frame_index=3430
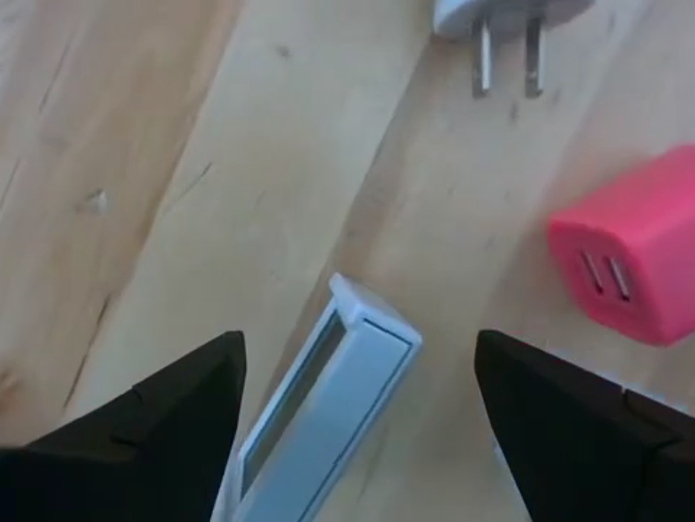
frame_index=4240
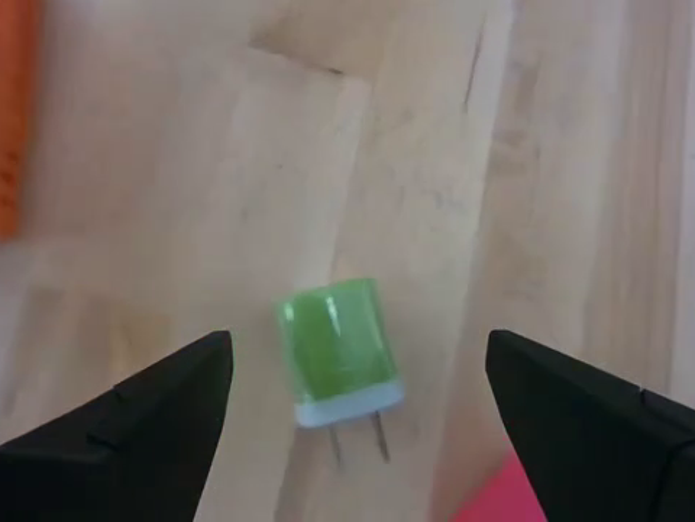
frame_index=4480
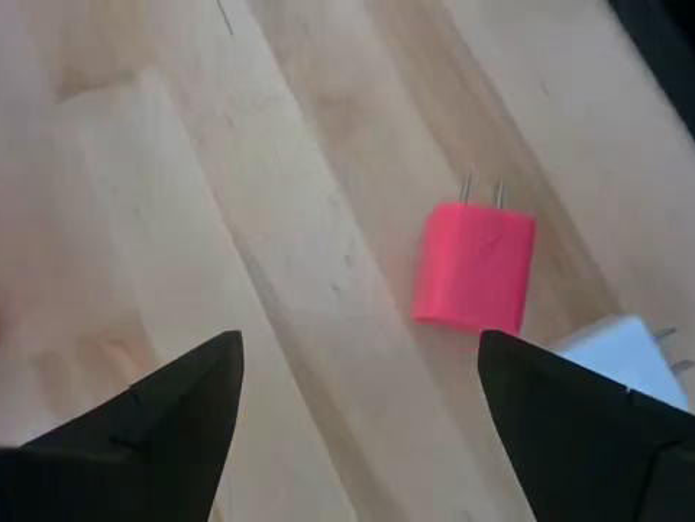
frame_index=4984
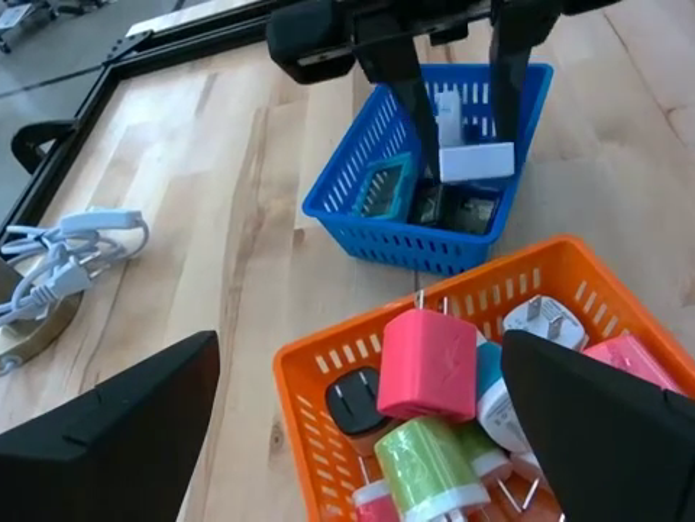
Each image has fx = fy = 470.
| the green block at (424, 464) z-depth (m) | 0.167 |
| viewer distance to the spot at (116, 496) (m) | 0.062 |
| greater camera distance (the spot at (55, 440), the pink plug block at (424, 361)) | pink plug block at (424, 361) |
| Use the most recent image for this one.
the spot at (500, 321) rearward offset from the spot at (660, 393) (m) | 0.163 |
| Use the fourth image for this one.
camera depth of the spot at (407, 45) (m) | 0.231 |
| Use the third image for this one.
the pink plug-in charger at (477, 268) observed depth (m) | 0.147 |
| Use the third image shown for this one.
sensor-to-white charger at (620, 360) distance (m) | 0.154 |
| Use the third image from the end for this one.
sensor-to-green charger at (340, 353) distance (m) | 0.116 |
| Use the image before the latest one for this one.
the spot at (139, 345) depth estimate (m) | 0.169 |
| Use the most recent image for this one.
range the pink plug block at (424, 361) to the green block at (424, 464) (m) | 0.037 |
